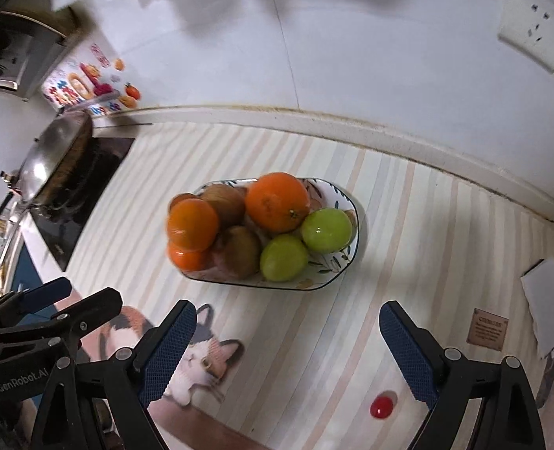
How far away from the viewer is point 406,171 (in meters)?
0.341

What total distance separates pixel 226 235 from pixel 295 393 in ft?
0.708

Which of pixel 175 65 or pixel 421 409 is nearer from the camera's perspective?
pixel 421 409

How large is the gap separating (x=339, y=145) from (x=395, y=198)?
0.133 metres

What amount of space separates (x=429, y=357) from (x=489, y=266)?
1.034 ft

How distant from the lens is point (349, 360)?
0.826 ft

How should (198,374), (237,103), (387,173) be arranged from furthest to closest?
(237,103)
(387,173)
(198,374)

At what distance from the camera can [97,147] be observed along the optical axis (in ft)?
1.654

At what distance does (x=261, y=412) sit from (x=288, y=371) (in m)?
0.070

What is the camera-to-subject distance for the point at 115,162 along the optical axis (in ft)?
1.755

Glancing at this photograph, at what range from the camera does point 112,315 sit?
11.7cm

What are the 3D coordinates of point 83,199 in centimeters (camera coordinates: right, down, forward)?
(-52.0, -7.6, 49.5)

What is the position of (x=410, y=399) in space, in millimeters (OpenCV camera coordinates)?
(164, 216, 209)

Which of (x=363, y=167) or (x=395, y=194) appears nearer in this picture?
(x=395, y=194)

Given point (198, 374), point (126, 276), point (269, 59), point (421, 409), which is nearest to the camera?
point (421, 409)

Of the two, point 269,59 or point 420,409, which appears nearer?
point 420,409

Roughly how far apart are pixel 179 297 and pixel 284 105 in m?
0.359

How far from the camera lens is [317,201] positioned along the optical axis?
34.1 cm

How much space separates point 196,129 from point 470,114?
20.45 inches

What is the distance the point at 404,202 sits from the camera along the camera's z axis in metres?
0.321

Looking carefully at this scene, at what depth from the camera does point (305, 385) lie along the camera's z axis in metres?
0.250

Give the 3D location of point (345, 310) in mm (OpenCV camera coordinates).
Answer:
(85, 106, 280)

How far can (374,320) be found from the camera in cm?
26.6
